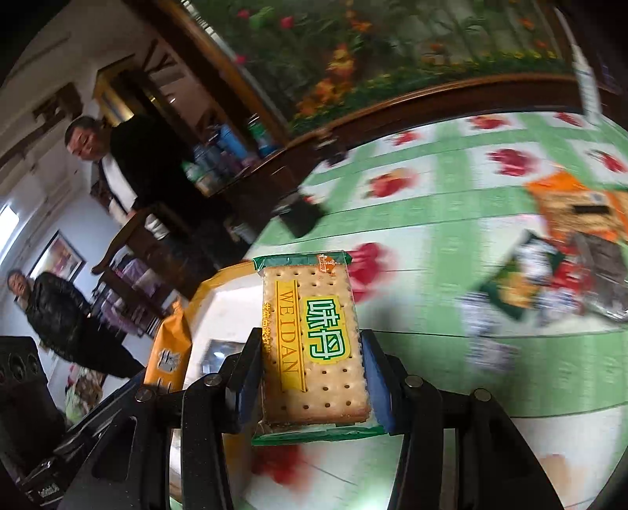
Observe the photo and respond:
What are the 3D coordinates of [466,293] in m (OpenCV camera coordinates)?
(0.130, 0.019, 0.171)

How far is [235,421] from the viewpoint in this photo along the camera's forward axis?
2.60 inches

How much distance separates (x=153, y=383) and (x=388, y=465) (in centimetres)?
15.1

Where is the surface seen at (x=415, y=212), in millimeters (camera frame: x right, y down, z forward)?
(131, -73, 274)

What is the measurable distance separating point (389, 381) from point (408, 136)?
53.8cm

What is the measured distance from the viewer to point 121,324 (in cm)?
257.2

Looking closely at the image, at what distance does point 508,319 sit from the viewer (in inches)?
5.23

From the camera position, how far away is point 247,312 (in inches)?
12.23

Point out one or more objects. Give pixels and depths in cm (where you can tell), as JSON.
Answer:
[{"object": "green-edged WEIDAN cracker packet", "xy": [314, 341], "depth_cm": 11.0}, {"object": "green apple-print tablecloth", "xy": [451, 196], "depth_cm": 25.3}, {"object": "spray bottle", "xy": [587, 86]}]

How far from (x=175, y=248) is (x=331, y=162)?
28.73 inches

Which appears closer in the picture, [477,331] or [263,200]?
[477,331]

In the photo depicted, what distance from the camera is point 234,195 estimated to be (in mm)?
1620

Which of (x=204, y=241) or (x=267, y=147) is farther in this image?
(x=267, y=147)

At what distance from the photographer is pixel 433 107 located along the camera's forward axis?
0.813 meters

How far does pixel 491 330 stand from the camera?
0.138 meters

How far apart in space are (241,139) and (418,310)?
1.577 m

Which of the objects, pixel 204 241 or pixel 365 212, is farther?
pixel 204 241

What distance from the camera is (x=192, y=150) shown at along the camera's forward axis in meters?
1.788
